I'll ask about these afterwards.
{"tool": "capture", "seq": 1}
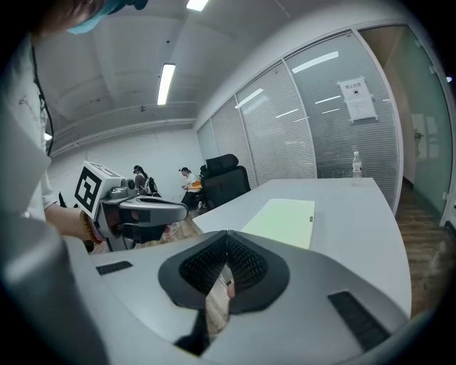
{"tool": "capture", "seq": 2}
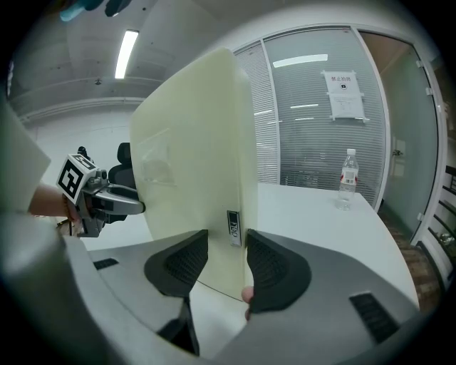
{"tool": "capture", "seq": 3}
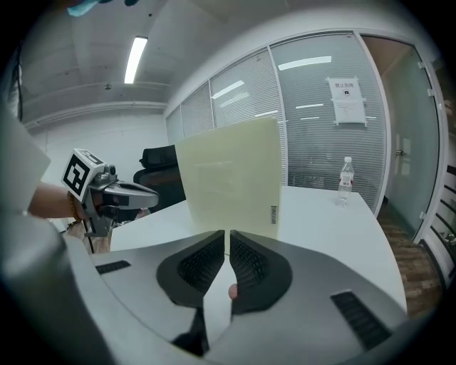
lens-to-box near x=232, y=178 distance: 0.19 m.
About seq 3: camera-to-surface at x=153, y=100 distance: 2.36 m.
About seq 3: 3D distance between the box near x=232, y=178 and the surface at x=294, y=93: 1.29 m.
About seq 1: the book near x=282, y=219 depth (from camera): 0.38 m.
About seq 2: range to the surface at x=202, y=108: 0.08 m.
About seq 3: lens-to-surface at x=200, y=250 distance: 0.07 m.
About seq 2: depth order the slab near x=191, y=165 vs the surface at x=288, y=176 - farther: The surface at x=288, y=176.
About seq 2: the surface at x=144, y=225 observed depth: 0.34 m.
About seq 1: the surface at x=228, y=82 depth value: 1.80 m.
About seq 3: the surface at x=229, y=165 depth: 0.19 m.
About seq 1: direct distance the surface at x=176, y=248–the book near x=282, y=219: 0.41 m.
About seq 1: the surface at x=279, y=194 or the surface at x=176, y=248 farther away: The surface at x=279, y=194.
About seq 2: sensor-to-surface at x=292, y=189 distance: 0.56 m.
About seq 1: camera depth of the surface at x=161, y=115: 2.81 m.
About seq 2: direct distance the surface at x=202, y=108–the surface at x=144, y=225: 0.46 m.
